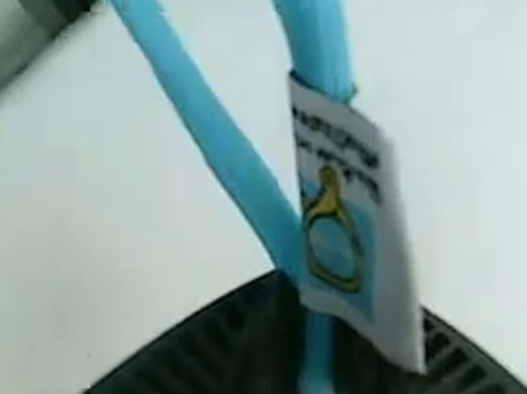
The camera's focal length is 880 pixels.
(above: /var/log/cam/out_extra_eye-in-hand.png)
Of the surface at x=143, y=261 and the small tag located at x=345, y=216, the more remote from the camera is the surface at x=143, y=261.
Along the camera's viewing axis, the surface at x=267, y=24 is 596 millimeters out.
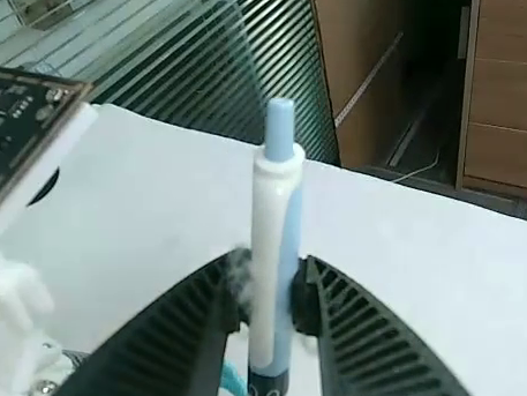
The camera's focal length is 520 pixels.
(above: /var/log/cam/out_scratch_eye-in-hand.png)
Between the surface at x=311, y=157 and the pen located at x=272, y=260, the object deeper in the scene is the surface at x=311, y=157.
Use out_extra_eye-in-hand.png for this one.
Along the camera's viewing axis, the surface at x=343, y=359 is 122 millimeters out.
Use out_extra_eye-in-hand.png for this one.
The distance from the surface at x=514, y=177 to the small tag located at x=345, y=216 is 356 millimeters.
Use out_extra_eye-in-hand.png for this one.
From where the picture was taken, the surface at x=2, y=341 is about 528 millimeters away.
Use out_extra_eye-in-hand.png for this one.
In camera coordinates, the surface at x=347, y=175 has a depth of 105 millimeters.
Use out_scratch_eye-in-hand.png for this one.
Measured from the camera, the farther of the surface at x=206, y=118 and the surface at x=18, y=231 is the surface at x=206, y=118.
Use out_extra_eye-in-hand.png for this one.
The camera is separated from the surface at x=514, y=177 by 444 millimeters.
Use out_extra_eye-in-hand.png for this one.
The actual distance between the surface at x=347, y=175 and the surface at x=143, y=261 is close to 422 millimeters.
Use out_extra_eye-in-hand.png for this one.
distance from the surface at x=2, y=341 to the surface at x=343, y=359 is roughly 440 millimeters
